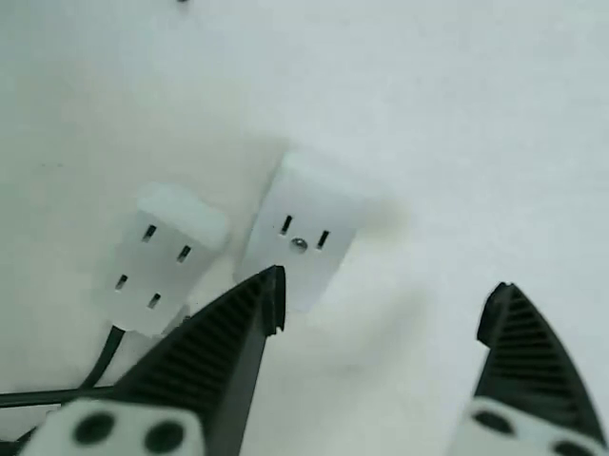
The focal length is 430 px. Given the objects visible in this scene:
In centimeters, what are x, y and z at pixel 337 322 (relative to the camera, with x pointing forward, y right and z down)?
(16.7, 0.9, 3.7)

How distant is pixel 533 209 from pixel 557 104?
0.116 ft

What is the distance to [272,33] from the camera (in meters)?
0.132

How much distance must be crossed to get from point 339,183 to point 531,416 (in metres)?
0.083

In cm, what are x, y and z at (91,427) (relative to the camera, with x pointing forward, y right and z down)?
(7.1, -3.7, 3.3)

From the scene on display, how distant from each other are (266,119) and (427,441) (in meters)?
0.152

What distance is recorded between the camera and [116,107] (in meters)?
0.141

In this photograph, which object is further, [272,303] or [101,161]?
[101,161]

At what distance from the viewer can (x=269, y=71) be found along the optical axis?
0.445 ft

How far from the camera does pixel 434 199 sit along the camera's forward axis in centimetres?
14.9

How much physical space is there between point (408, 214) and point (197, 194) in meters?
0.074

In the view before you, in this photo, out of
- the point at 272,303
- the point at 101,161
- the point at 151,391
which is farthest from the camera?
the point at 101,161

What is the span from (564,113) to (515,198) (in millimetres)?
30

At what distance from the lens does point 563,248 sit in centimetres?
15.4

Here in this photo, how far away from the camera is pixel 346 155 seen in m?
0.144

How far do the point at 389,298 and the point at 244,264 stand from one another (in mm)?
58

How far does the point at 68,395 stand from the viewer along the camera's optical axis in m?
0.170

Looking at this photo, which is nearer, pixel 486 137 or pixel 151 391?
pixel 151 391

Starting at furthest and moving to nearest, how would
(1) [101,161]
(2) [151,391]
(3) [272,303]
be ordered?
(1) [101,161] > (3) [272,303] > (2) [151,391]

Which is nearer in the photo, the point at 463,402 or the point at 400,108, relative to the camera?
the point at 400,108

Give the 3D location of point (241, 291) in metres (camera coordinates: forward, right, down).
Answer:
(0.115, -0.020, 0.017)

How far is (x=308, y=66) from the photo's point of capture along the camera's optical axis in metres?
0.135

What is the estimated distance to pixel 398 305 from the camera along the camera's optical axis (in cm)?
16.4
